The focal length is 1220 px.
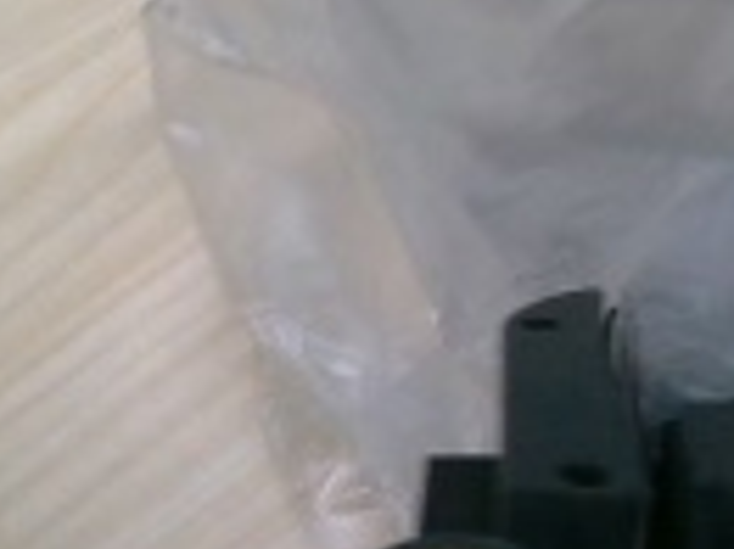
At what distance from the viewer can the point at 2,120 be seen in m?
0.246

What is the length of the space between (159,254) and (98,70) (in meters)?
0.046

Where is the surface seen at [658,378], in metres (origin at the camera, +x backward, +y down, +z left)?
(-0.104, 0.009, -0.026)

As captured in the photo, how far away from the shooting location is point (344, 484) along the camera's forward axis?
0.661 feet

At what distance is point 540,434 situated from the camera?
89mm

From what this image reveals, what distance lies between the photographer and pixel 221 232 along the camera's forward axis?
0.223 metres

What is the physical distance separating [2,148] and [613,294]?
0.518 ft

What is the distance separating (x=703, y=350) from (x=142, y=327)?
13.4 cm

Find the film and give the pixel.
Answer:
(630, 98)

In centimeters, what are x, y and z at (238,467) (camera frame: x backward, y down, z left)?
(-20.4, 3.2, 2.1)

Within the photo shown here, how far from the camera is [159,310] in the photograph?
222mm

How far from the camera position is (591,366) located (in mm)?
100

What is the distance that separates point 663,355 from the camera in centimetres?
10.6

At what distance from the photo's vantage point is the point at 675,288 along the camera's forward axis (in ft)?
0.355
